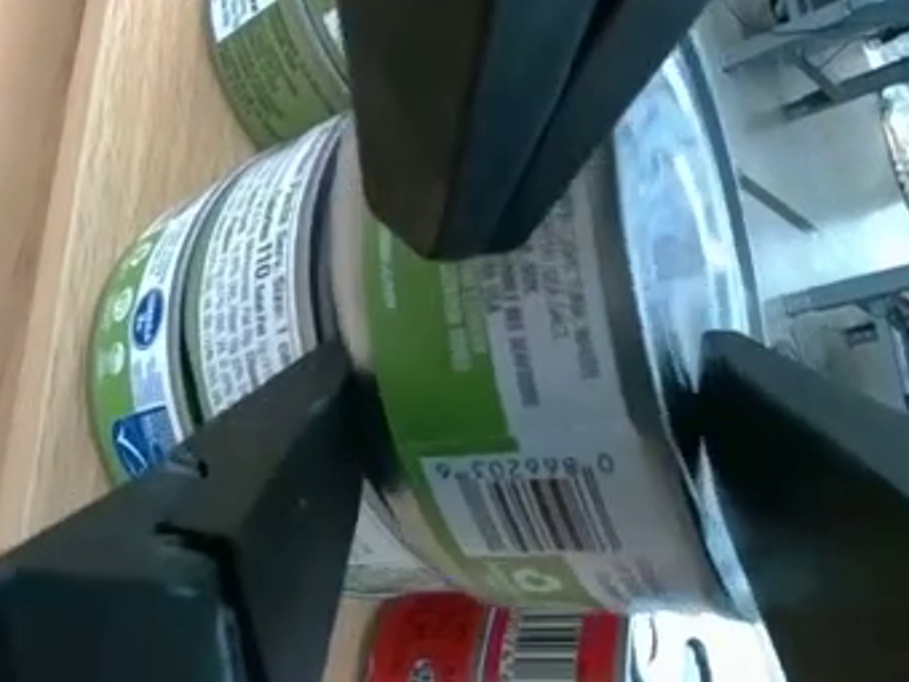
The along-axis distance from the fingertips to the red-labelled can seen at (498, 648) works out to 25 mm.
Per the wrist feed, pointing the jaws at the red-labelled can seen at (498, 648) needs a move down.
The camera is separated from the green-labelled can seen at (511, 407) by 93 mm.
